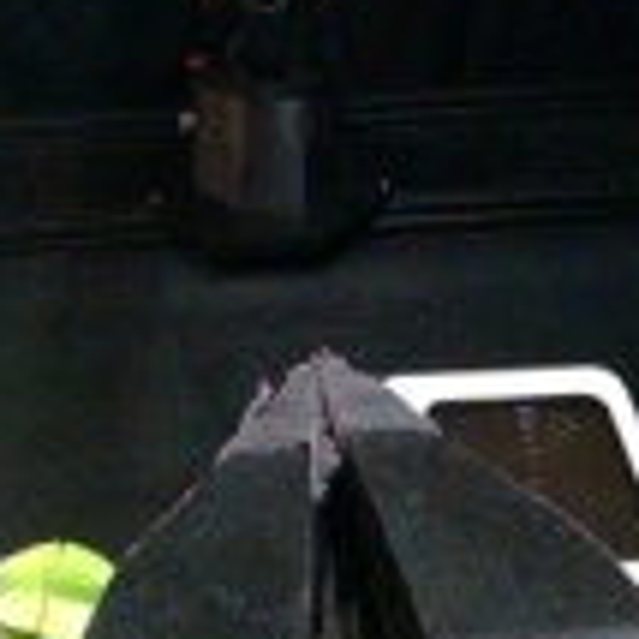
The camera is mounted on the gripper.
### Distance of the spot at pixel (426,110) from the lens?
95.4 centimetres

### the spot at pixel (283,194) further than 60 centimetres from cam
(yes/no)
Yes

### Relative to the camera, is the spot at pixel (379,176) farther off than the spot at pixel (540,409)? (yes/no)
Yes

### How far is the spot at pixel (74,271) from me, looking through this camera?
77.8 centimetres

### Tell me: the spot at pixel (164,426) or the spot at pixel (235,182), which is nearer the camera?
The spot at pixel (164,426)

